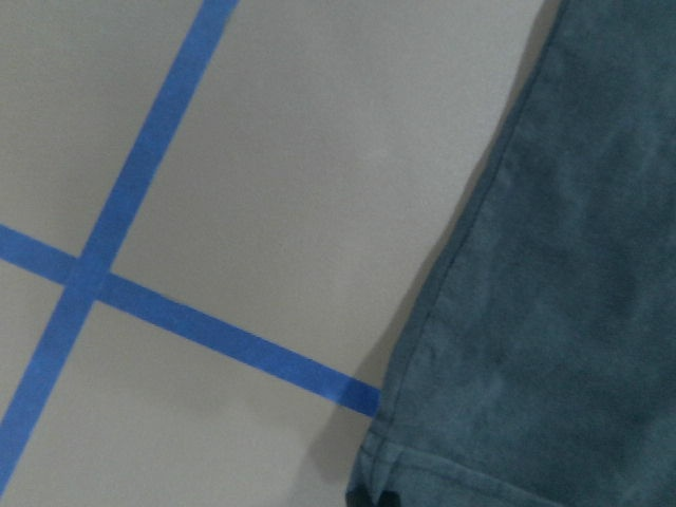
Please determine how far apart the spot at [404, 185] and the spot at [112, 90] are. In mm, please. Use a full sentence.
From the spot at [404, 185] to the spot at [112, 90] it is 102 millimetres.

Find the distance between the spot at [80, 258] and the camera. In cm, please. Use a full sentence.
The spot at [80, 258] is at a depth of 16.2 centimetres.

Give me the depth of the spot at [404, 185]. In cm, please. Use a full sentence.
The spot at [404, 185] sits 17.3 centimetres from the camera.

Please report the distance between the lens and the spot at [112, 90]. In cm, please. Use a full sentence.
Looking through the camera, the spot at [112, 90] is about 16.1 centimetres away.

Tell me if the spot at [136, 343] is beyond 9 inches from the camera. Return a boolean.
False

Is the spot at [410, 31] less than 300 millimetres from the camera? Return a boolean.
True

